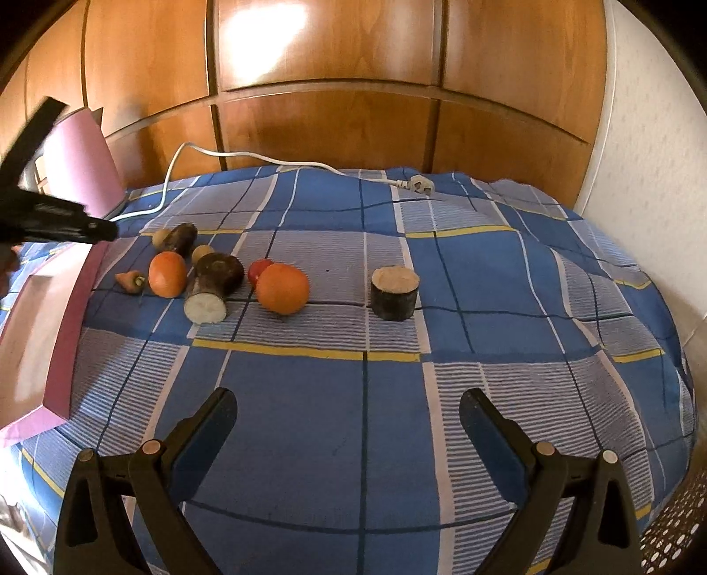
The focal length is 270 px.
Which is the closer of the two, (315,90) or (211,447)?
(211,447)

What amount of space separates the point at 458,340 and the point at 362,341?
0.069 meters

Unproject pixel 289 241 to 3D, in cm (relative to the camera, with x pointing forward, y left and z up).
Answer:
(26.4, 5.9, 6.8)

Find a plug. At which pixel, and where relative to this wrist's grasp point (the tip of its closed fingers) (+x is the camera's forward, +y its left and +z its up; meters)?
(420, 183), offset (0.204, -0.098, 0.206)

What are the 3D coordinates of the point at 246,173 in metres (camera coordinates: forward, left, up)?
(0.393, 0.169, 0.226)

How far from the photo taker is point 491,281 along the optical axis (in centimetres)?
23.1

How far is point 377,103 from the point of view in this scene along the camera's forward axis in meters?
0.353

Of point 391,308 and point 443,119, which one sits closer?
point 391,308

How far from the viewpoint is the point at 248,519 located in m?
0.096

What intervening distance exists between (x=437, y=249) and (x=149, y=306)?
0.933ft

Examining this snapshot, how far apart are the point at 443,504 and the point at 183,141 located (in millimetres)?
625

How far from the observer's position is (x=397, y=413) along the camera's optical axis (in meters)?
0.144

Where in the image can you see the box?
(65, 331)

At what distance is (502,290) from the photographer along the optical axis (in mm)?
223

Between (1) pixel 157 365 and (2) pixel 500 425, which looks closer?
(2) pixel 500 425

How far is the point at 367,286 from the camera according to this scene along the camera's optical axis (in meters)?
0.222

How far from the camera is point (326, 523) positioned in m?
0.098

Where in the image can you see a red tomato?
(259, 270)

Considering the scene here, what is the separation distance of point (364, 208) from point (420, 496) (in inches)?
11.30

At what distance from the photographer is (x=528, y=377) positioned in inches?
6.28
